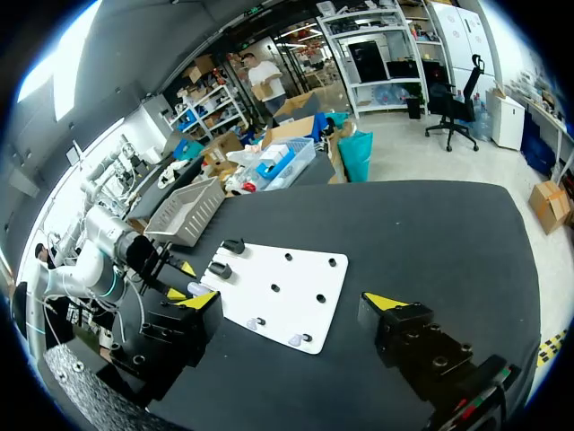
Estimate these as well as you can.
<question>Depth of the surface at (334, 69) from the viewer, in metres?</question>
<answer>3.07</answer>
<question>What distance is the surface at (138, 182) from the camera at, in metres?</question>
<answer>2.99</answer>
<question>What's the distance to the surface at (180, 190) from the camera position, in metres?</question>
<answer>0.71</answer>
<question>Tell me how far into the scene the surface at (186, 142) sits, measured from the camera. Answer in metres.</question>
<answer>2.83</answer>
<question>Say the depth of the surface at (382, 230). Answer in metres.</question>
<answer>0.30</answer>
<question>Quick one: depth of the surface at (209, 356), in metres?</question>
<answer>0.26</answer>
